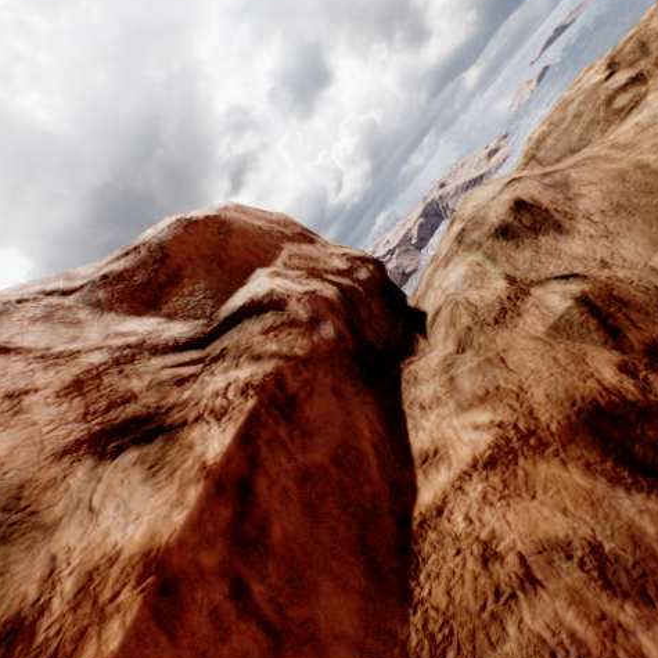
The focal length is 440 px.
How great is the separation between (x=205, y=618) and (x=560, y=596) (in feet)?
5.82

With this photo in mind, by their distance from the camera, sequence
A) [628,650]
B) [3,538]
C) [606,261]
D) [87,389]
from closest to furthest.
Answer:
[628,650], [3,538], [87,389], [606,261]

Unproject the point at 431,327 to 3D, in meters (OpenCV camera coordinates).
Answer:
(1.26, -0.03, 5.32)

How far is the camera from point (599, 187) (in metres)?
5.04

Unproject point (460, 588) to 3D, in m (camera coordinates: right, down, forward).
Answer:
(0.75, 1.44, 2.56)

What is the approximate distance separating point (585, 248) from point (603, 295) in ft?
3.56

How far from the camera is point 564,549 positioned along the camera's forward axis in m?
2.55

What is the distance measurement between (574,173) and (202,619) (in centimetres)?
611

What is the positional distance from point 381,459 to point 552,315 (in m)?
2.19

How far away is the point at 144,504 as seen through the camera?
2731 millimetres

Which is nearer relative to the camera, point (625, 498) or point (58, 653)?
point (58, 653)

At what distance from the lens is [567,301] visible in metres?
4.08

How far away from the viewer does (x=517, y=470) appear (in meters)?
3.04

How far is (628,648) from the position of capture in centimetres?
212

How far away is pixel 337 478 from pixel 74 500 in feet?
5.20

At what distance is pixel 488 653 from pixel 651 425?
77.5 inches

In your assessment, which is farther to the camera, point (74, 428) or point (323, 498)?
point (74, 428)

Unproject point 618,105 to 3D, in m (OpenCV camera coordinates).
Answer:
(4.81, -3.70, 6.60)

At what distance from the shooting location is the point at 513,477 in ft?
9.88

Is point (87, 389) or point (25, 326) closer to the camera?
point (87, 389)

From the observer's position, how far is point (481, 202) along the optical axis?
6.74 metres

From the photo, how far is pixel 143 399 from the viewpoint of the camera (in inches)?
142

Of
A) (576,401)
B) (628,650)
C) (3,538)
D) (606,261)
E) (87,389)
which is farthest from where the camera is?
(606,261)
